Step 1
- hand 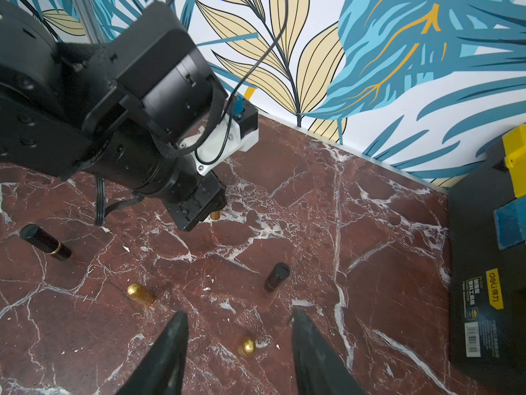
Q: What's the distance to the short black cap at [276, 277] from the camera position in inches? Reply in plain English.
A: The short black cap at [276, 277] has a depth from the camera of 11 in.
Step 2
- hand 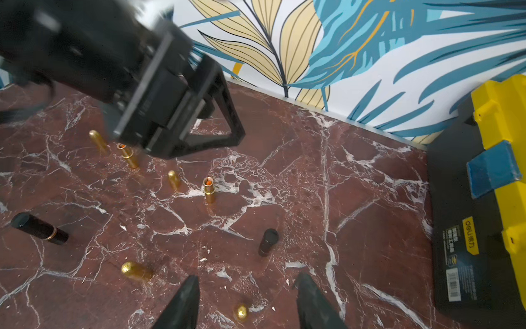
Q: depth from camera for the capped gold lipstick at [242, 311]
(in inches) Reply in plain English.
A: The capped gold lipstick at [242, 311] lies at roughly 9 in from the camera.
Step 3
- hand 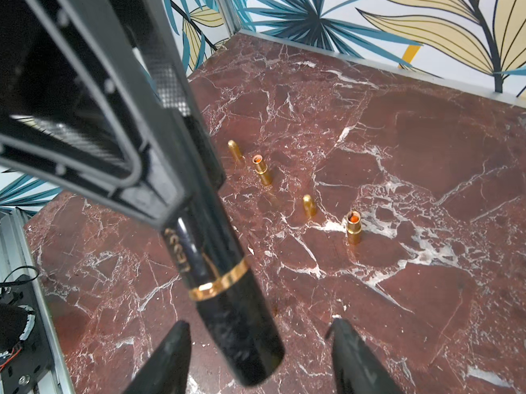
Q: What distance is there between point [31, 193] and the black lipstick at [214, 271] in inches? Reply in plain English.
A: From point [31, 193] to the black lipstick at [214, 271] it is 31 in.
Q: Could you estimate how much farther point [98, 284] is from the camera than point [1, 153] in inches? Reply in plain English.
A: Along the optical axis, point [98, 284] lies beyond point [1, 153] by 16 in.
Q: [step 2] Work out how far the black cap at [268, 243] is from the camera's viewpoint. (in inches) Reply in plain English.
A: The depth of the black cap at [268, 243] is 11 in.
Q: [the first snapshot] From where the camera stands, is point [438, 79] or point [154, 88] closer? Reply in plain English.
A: Between point [438, 79] and point [154, 88], the lens is nearest to point [154, 88].
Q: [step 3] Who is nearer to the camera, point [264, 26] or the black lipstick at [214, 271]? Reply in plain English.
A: Between point [264, 26] and the black lipstick at [214, 271], the one closer to the camera is the black lipstick at [214, 271].
